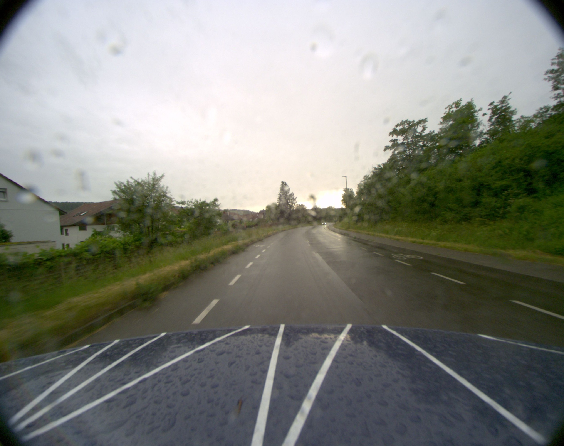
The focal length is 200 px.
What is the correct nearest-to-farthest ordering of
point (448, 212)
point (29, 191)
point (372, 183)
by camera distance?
point (448, 212) < point (29, 191) < point (372, 183)

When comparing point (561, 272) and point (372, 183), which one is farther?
point (372, 183)

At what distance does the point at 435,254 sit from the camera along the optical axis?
8.12m

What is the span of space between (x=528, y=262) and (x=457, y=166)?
1179cm

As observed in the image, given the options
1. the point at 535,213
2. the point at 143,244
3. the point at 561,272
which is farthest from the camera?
the point at 143,244

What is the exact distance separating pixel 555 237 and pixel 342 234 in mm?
17035

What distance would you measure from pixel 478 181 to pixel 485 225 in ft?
9.02

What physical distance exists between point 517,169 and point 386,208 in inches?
440

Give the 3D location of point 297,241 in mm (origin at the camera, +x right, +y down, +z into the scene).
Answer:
(1248, 1409, 17463)

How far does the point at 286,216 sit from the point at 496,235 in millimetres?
59290

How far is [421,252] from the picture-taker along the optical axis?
29.3ft

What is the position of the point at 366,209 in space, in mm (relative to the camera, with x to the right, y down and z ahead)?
(10608, -2022, 25177)

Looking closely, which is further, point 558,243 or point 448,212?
point 448,212

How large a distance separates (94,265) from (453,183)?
21.3m

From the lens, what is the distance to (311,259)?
8965mm

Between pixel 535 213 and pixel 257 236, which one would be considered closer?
pixel 535 213

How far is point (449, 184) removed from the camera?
12882 mm

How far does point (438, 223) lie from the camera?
13.1m

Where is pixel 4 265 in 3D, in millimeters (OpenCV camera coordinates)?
(-9205, 1340, 6542)

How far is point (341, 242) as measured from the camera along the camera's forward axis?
1556 cm

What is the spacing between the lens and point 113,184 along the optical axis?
42.7ft

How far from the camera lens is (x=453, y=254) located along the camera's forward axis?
8.17 m

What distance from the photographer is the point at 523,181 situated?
30.8 ft
